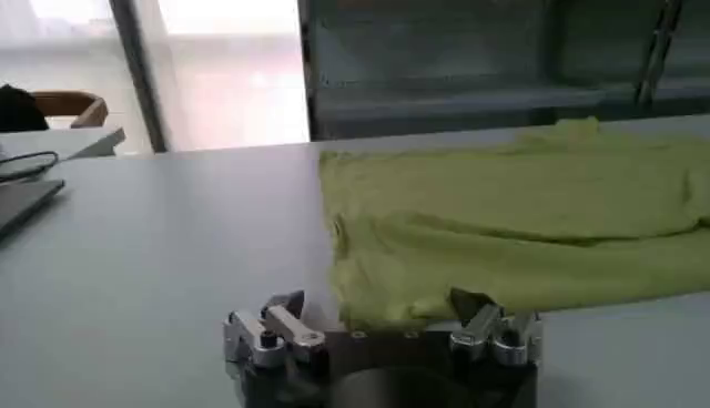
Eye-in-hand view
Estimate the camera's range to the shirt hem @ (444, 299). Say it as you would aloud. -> Twenty-two centimetres
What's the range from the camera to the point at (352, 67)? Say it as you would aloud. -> One hundred thirty-four centimetres
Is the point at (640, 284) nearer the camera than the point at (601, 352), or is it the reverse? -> The point at (601, 352)
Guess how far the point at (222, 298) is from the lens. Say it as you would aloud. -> Twenty-four centimetres
